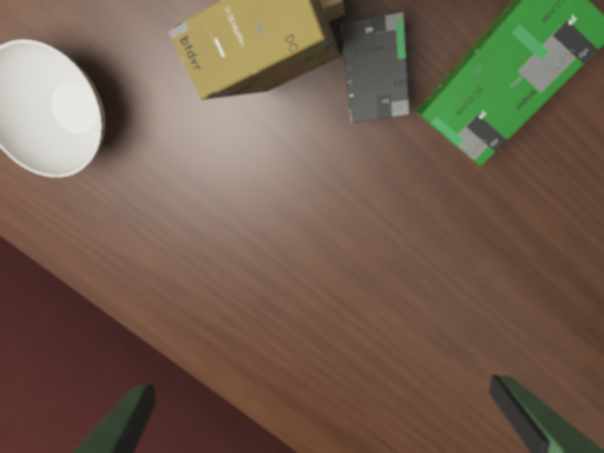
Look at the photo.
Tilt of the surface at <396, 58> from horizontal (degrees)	0
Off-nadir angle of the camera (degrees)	22
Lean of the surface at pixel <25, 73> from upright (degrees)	41
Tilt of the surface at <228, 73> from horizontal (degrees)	0
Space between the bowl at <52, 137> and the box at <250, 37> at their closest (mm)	115
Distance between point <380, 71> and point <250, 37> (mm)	126
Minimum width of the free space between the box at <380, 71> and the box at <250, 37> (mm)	3
